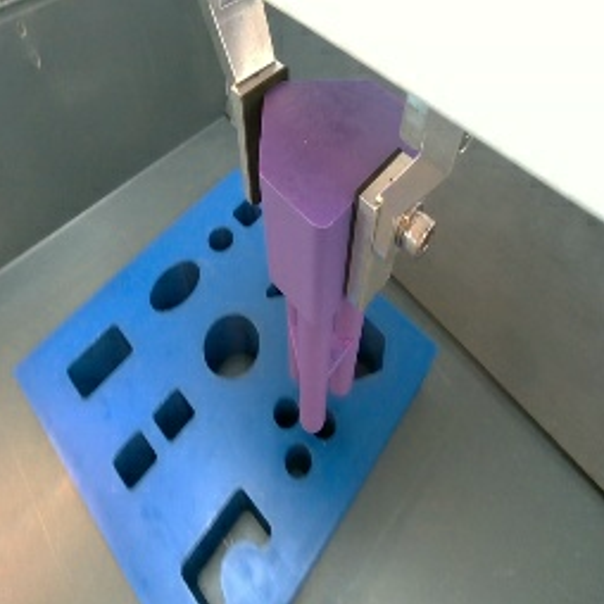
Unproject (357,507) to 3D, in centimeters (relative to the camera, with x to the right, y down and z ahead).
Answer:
(4.2, 11.8, 28.2)

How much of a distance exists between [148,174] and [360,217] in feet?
1.268

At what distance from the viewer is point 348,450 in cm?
25.1

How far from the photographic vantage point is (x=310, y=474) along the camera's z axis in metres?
0.243

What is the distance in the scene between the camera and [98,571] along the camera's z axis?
0.258 metres

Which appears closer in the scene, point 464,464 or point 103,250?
point 464,464

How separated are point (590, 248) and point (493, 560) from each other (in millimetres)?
190

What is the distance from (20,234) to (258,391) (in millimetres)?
292

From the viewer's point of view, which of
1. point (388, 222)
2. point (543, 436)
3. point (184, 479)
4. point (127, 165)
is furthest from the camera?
point (127, 165)

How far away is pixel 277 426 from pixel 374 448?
6.7cm

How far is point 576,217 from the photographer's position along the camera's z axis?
0.946 ft

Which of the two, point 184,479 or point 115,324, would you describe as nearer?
point 184,479

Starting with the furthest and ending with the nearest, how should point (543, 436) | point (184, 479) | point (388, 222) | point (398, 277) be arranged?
point (398, 277) > point (543, 436) > point (184, 479) > point (388, 222)

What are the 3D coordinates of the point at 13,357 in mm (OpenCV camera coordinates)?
(-261, 38, 327)

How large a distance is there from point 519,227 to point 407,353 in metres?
0.128

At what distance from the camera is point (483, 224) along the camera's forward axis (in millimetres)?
323

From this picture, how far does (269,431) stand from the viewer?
0.255m

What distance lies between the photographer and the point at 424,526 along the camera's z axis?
0.278 metres

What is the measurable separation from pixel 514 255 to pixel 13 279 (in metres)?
0.471

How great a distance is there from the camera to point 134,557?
0.219 m

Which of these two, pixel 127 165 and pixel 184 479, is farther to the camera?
pixel 127 165

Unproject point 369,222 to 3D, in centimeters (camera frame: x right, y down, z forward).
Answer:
(2.0, -1.8, 11.1)

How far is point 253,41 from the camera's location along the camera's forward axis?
126mm
